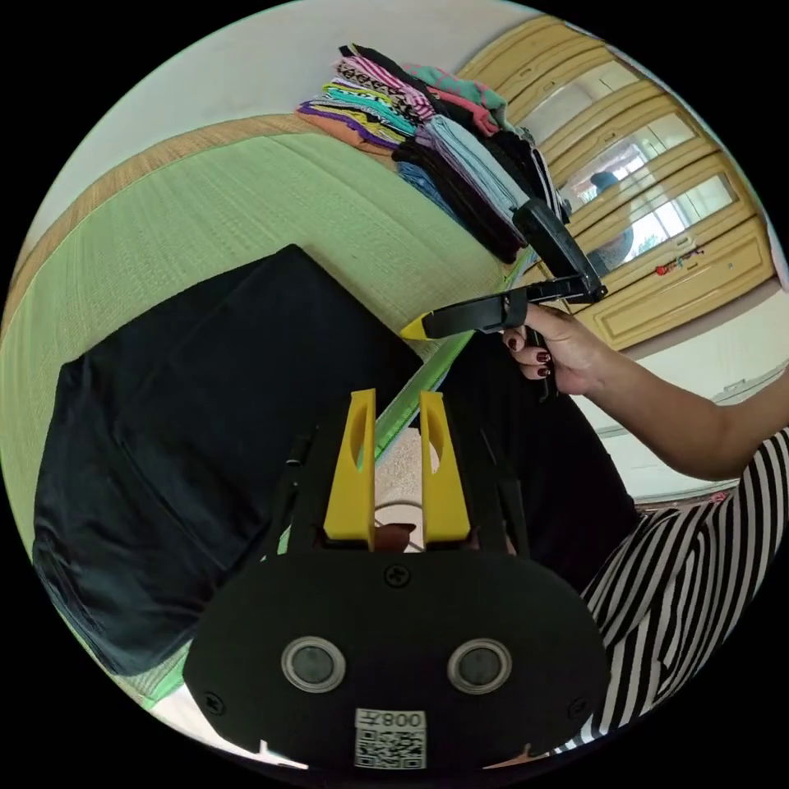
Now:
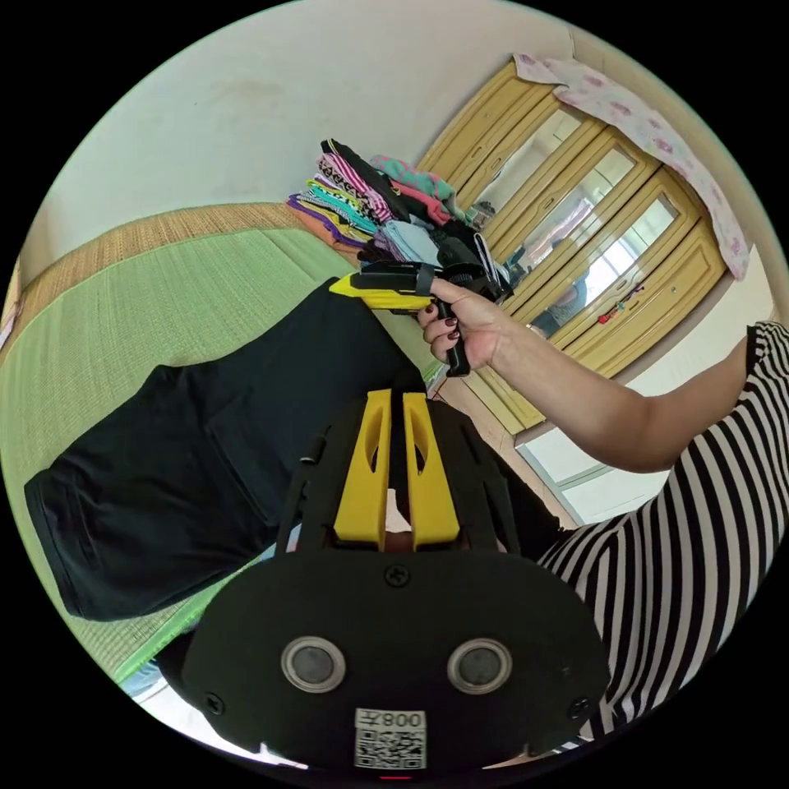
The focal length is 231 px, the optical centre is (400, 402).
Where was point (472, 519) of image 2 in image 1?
on the gripper
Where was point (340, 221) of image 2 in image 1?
[368, 119]
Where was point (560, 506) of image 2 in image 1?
hidden
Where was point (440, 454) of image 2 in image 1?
moved
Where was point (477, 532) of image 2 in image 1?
on the gripper
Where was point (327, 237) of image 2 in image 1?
[351, 138]
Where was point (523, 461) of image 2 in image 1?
hidden
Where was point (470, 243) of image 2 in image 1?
[526, 158]
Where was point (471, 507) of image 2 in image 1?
on the gripper
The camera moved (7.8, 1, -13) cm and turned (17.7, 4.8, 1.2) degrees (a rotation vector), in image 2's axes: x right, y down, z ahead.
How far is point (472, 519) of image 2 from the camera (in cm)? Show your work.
Same point in image 1: it moves with the camera, so can't triangulate
Depth by eye ~ 6.4 cm
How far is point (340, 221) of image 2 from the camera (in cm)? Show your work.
Same point in image 1: (368, 119)
Lens distortion: too large to triangulate
Depth by eye ~ 67.3 cm
